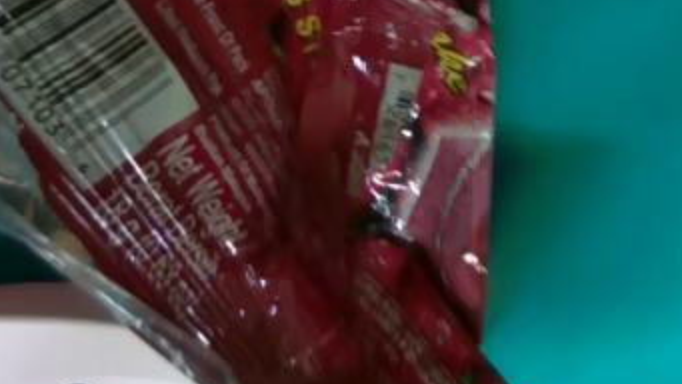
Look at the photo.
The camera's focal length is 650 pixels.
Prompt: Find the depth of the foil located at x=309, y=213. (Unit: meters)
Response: 0.095 meters

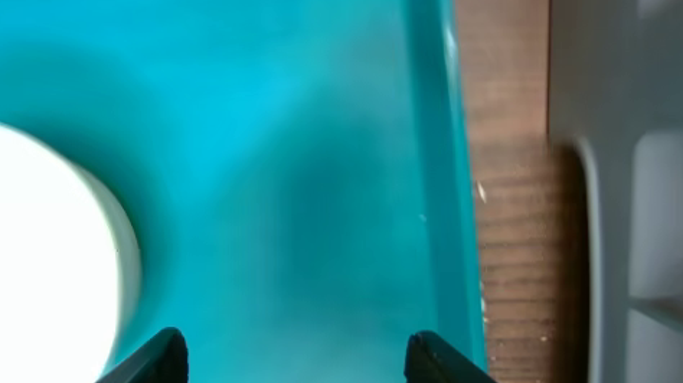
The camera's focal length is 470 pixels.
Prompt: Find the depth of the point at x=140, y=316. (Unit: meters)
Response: 0.208 meters

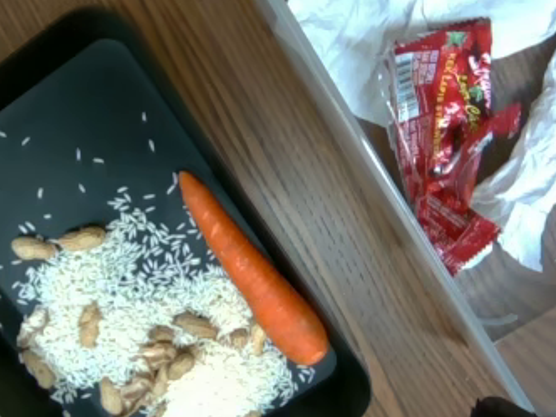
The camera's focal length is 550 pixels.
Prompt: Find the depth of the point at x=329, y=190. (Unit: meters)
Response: 0.333 meters

